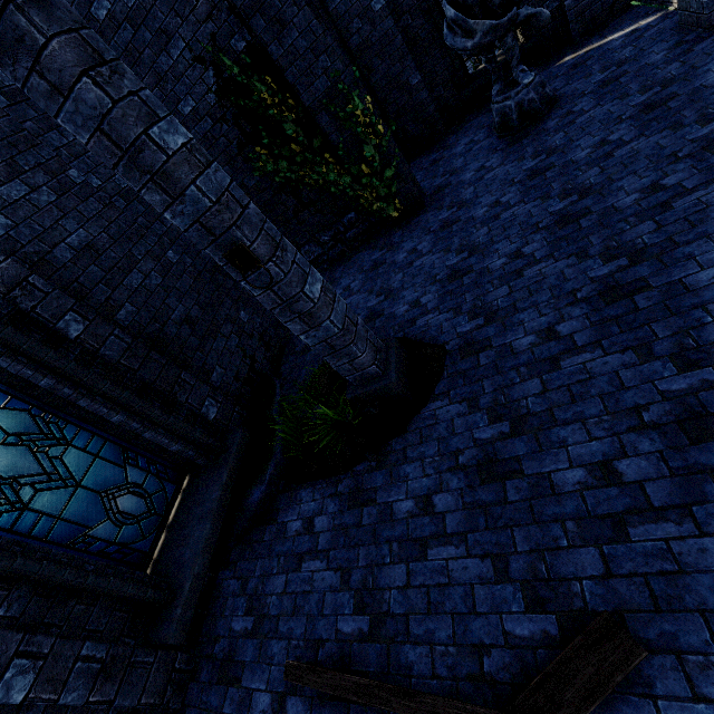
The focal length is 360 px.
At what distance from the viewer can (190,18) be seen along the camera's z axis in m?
5.55

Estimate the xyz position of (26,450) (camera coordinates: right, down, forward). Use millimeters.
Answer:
(-3489, 983, 3766)

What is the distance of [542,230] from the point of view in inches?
183

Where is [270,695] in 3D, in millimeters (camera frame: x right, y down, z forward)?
(-775, 3036, 3201)

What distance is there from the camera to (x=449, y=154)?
26.3ft

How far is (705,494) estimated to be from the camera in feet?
7.45

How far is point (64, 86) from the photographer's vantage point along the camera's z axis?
2.24m

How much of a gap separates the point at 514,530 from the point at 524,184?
5048mm

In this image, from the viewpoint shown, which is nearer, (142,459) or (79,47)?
(79,47)

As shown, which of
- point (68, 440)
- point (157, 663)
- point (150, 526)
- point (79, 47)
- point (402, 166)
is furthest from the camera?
point (402, 166)

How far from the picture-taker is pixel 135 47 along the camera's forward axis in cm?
587

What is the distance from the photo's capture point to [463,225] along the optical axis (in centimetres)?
589

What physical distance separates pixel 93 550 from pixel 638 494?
17.0 feet

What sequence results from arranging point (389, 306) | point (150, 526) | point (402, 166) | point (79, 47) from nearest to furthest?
point (79, 47) → point (150, 526) → point (389, 306) → point (402, 166)

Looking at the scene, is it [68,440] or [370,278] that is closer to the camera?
[68,440]

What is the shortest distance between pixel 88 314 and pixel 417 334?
4144mm

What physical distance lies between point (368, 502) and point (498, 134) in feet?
23.4

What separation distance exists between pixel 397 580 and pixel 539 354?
2.52 meters

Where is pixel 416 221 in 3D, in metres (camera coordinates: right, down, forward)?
(1.17, -2.67, 7.03)

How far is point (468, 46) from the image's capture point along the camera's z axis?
5.96 metres

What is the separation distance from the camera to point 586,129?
540 centimetres

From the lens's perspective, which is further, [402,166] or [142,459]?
[402,166]

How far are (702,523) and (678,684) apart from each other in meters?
0.88
